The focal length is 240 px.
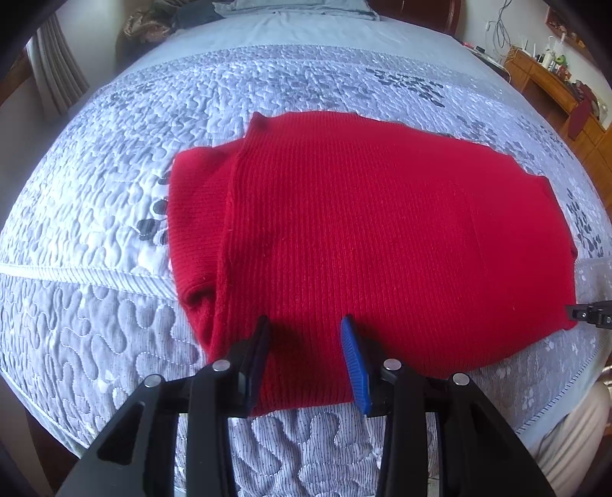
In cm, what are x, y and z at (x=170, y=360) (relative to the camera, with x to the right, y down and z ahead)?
(-8.5, 6.3, 12.1)

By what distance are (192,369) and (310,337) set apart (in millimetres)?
77

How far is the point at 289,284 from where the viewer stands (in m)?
0.14

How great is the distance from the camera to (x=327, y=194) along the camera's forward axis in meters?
0.16

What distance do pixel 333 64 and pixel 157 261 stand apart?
49.6 centimetres

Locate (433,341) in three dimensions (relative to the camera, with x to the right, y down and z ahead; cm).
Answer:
(7.9, 5.0, 12.3)

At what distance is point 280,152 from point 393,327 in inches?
6.17

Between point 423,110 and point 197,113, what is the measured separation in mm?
359

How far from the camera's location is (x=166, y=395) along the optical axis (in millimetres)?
62

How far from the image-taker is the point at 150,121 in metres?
0.25

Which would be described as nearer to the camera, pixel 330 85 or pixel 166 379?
pixel 166 379

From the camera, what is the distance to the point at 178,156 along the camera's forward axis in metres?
0.18

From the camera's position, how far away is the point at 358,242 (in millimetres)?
148

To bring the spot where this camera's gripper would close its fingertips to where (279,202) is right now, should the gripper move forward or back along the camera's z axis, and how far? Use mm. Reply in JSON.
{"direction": "forward", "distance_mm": 27}

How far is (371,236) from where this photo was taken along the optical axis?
151 mm

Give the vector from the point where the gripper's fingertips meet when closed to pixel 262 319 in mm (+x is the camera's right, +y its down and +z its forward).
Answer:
(-21, -5, -17)

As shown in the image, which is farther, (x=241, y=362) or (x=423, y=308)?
(x=423, y=308)

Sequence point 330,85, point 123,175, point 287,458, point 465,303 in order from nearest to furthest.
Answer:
point 287,458, point 465,303, point 123,175, point 330,85

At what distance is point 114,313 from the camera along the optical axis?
127 mm

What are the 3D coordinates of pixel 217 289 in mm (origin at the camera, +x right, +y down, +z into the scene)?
(-50, 17, 127)

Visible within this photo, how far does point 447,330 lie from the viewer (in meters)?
0.13

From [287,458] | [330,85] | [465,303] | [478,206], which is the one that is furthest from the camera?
[330,85]

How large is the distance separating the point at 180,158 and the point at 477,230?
0.893 feet

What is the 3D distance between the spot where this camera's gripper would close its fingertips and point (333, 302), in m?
0.02

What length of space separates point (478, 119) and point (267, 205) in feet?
1.56

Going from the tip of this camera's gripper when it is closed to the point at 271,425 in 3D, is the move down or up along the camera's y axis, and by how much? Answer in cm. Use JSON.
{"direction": "down", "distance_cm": 6.2}

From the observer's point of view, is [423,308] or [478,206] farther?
[478,206]
